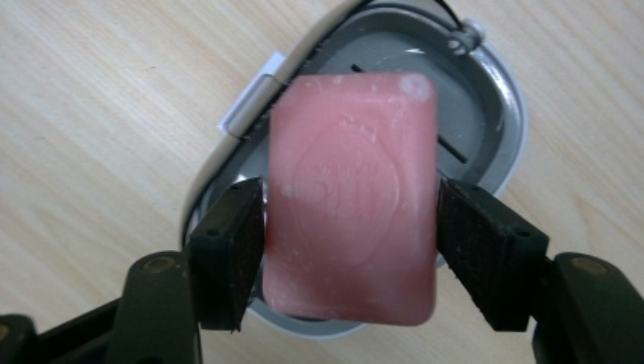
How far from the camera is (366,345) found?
18.3cm

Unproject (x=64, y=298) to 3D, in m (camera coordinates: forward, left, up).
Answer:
(0.181, 0.142, -0.064)

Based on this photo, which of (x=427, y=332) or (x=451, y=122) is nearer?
(x=451, y=122)

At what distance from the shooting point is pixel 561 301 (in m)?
0.060

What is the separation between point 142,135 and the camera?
16.3 cm

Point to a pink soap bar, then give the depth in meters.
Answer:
[353,205], 0.089 meters

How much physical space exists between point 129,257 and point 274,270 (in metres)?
0.121

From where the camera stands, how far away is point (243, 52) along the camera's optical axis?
15.5cm

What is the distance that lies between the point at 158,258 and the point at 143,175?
0.114 meters

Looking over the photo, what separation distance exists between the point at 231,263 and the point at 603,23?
0.192 meters

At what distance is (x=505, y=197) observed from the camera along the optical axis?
16.7 centimetres

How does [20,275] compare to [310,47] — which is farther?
[20,275]

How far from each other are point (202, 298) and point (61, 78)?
0.153m

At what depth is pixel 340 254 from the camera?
0.297 feet

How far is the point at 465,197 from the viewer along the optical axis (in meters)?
0.086

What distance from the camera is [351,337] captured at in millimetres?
182

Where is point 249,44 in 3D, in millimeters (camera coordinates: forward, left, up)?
(155, 34, 64)

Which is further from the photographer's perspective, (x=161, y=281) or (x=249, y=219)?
(x=249, y=219)
